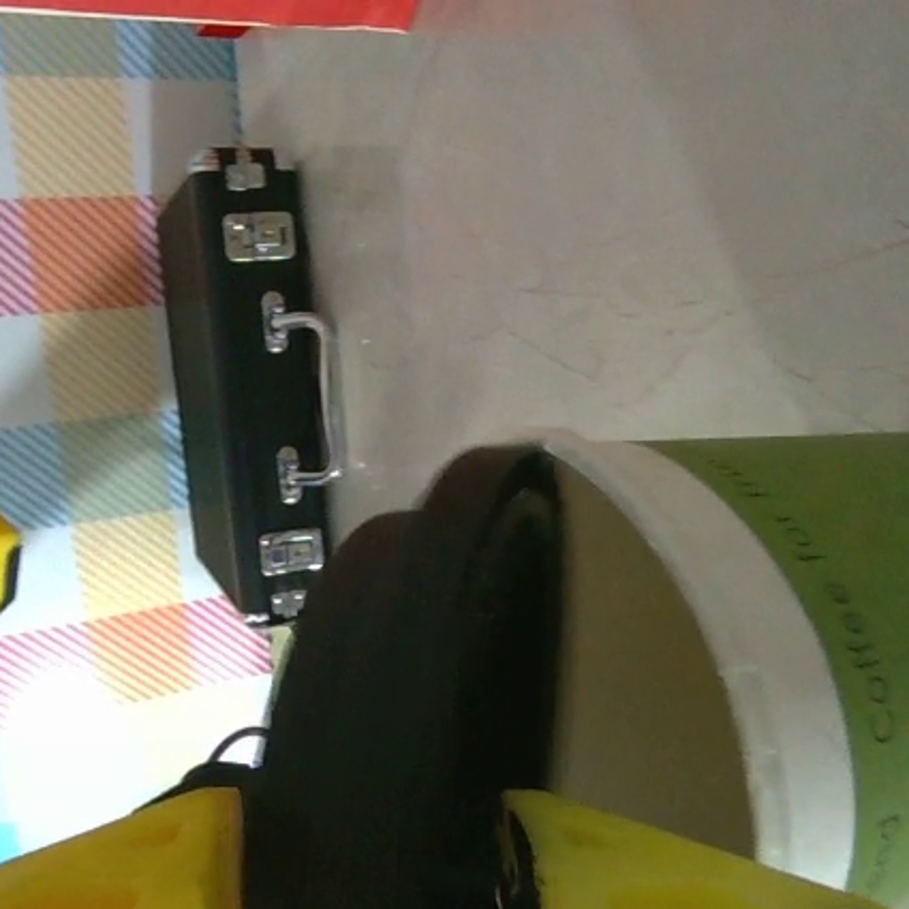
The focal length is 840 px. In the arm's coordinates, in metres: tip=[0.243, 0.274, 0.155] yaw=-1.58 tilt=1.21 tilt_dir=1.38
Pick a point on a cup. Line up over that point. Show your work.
Cup: pixel (901, 642)
Going straight down, the gripper lands at: (369, 833)
Error right in the picture: about 0.012 m
Error up in the picture: about 0.016 m
Picture right, in the arm's axes = (cos(yaw), sin(yaw)) = (cos(-1.58), sin(-1.58)) = (-0.009, -1.000)
Picture up, in the arm's axes = (-sin(yaw), cos(yaw)) = (1.000, -0.009)
Move = error right * picture right + error up * picture up = 0.012 * (-0.009, -1.000) + 0.016 * (1.000, -0.009) = (0.016, -0.012) m
Target = tip + move = (0.243, 0.274) + (0.016, -0.012) = (0.259, 0.262) m
Distance to move = sqrt(0.016^2 + (-0.012)^2) = 0.02000 m
Already lined up (within 0.02 m)? 0.02000 >= 0.02, so no
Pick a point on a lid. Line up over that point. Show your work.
Lid: pixel (388, 685)
Going straight down, the gripper lands at: (369, 833)
Error right in the picture: about 0.002 m
Error up in the picture: about 0.019 m
Picture right, in the arm's axes = (cos(yaw), sin(yaw)) = (cos(-1.58), sin(-1.58)) = (-0.009, -1.000)
Picture up, in the arm's axes = (-sin(yaw), cos(yaw)) = (1.000, -0.009)
Move = error right * picture right + error up * picture up = 0.002 * (-0.009, -1.000) + 0.019 * (1.000, -0.009) = (0.019, -0.002) m
Target = tip + move = (0.243, 0.274) + (0.019, -0.002) = (0.262, 0.272) m
Distance to move = sqrt(0.019^2 + (-0.002)^2) = 0.019 m
Already lined up (within 0.02 m)? 0.019 < 0.02, so yes
